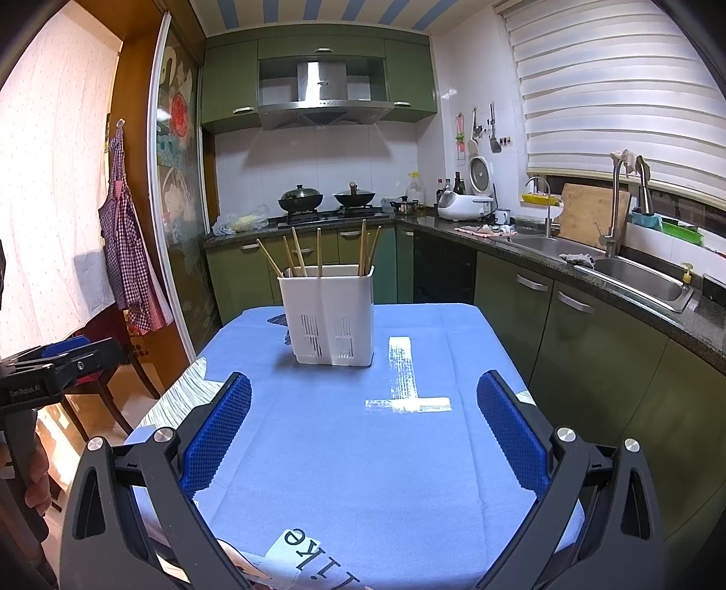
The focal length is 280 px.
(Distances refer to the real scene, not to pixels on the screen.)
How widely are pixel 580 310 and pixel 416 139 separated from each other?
2155 mm

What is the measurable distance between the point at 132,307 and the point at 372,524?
1329 millimetres

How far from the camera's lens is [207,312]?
1.58 meters

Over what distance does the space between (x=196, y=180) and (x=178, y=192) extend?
382 mm

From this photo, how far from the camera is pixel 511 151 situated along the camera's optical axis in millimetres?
1305

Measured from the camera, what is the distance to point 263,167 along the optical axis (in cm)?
195.6

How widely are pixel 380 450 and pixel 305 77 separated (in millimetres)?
2207

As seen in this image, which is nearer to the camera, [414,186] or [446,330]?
[446,330]

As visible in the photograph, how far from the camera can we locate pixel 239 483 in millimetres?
244

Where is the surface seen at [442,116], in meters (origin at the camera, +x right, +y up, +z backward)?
(0.619, 1.386, -1.726)

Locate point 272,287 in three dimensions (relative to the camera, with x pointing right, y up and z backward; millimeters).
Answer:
(-584, 82, -1787)

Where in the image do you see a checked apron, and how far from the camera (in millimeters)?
(129, 272), 939 millimeters

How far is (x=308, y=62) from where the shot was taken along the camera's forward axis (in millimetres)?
1472

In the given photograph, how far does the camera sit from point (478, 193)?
1.59 meters

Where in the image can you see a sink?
(635, 272)

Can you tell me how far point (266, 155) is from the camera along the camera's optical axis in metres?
1.93

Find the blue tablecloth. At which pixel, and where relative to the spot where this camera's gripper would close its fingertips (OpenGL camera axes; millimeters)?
(363, 477), offset (2, -156, -131)

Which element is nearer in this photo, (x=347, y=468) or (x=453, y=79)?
(x=347, y=468)

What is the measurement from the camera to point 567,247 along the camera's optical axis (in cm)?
89.5

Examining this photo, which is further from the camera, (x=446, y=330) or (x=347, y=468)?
(x=446, y=330)
